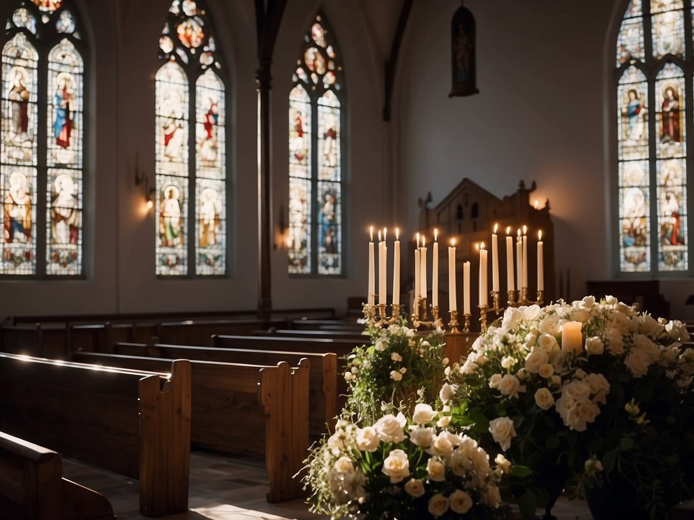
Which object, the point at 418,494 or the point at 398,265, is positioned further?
the point at 398,265

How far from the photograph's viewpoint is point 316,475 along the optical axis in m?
1.98

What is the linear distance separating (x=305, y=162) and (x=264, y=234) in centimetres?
189

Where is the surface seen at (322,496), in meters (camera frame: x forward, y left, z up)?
(1.79, 0.05, -0.51)

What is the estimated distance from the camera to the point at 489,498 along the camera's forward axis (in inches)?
64.7

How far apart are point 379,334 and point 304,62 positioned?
954 centimetres

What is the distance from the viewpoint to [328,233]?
12.9 metres

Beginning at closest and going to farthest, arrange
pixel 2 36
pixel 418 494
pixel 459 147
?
pixel 418 494 < pixel 2 36 < pixel 459 147

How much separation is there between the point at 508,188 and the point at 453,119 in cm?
153

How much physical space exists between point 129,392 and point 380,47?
10105 mm

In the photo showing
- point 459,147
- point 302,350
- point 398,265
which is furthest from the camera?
point 459,147

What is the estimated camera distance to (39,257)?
1019 centimetres

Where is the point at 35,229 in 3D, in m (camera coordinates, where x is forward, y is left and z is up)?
(10.19, 3.85, 0.38)

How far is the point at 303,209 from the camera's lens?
12603mm

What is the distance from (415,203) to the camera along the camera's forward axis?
1318 centimetres

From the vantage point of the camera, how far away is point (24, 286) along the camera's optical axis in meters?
9.83

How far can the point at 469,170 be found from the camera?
40.7ft

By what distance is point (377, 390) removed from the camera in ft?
12.4

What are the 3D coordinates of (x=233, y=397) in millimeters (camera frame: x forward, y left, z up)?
(5142, 711, -861)

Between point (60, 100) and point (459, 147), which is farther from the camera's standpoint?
point (459, 147)

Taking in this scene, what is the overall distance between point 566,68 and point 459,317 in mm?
4706

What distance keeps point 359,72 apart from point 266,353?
27.7 ft

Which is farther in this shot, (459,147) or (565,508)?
(459,147)
